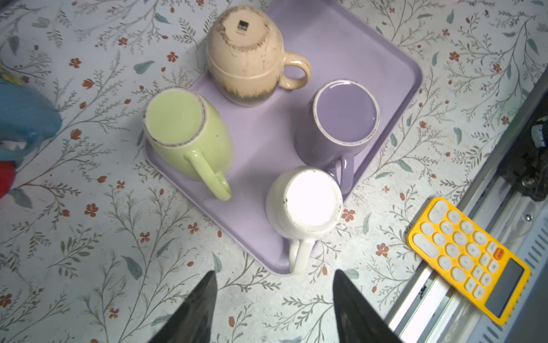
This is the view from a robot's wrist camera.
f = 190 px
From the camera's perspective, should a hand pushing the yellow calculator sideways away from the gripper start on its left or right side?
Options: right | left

left

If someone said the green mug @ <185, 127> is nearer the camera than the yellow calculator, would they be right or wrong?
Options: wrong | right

right

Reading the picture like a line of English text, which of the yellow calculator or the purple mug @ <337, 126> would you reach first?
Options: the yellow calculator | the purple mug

the purple mug

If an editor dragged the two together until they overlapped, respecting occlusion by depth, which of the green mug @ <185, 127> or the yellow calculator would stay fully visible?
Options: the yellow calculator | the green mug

the green mug

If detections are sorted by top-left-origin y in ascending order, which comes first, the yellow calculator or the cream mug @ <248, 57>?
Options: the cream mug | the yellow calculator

the cream mug

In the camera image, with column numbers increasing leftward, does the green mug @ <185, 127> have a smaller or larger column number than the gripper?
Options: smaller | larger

larger

